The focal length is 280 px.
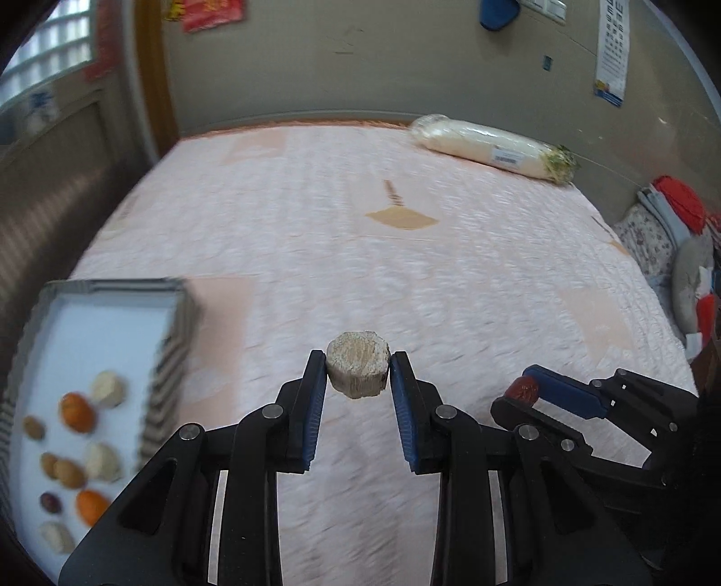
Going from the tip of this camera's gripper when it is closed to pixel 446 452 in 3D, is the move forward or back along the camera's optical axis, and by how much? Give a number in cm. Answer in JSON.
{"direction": "back", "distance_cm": 6.4}

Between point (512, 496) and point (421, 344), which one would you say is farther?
point (421, 344)

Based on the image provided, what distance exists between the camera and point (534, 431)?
0.06m

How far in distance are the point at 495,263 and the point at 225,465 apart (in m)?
0.27

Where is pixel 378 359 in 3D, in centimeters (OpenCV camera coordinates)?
(0.9, 2.7, 11.3)

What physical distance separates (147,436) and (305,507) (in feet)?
0.33

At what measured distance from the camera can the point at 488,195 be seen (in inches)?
13.42

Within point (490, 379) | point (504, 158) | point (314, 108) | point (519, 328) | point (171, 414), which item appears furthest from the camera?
point (314, 108)

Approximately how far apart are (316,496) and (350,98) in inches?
29.53

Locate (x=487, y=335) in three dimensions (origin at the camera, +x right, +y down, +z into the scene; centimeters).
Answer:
(10.4, 3.2, 20.1)

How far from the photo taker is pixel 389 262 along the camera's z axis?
245 millimetres

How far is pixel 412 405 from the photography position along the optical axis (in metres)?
0.08

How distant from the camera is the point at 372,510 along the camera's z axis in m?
0.12

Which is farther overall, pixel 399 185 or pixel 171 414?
pixel 399 185

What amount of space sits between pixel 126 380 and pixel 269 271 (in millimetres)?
156

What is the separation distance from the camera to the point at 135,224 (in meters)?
0.27

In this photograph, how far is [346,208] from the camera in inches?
11.55

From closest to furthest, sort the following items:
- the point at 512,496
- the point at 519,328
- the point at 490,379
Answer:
the point at 512,496
the point at 490,379
the point at 519,328

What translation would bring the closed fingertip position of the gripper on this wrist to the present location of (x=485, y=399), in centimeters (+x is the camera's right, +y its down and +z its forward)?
(8.9, 3.8, 3.8)

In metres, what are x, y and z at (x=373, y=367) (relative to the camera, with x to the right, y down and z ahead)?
(0.007, 0.030, 0.110)

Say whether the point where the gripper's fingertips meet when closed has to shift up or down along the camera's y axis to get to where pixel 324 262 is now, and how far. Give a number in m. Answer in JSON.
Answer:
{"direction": "up", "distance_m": 0.063}

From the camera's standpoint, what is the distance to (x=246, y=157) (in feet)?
1.24

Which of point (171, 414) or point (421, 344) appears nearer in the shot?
point (171, 414)

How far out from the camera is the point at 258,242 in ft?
0.83

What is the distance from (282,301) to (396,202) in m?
0.18

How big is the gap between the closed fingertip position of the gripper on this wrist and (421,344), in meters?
0.08
